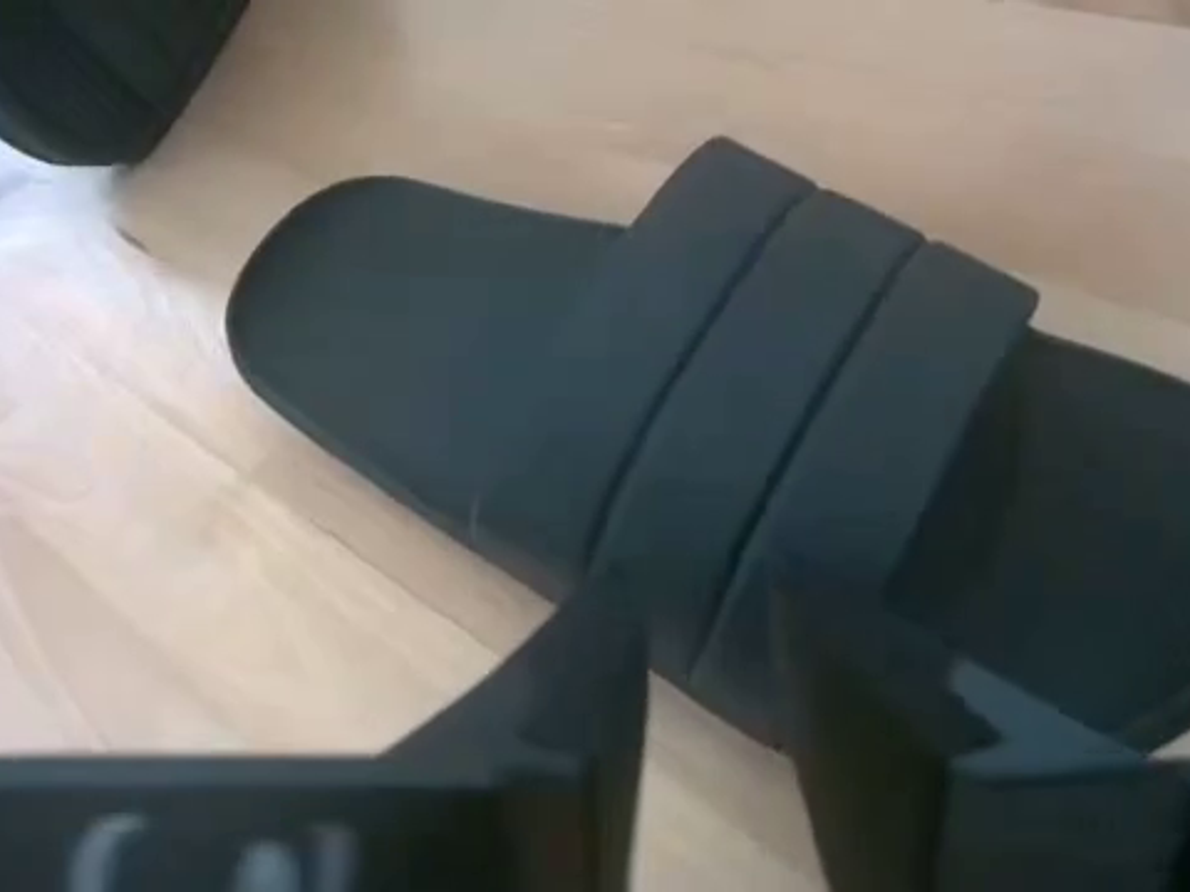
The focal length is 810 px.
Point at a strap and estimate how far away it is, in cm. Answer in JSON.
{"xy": [854, 494], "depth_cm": 12.6}
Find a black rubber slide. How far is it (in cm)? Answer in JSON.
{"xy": [722, 405], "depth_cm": 13.2}
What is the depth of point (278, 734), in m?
0.188
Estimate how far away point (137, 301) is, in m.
0.271
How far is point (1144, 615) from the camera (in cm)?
12.8
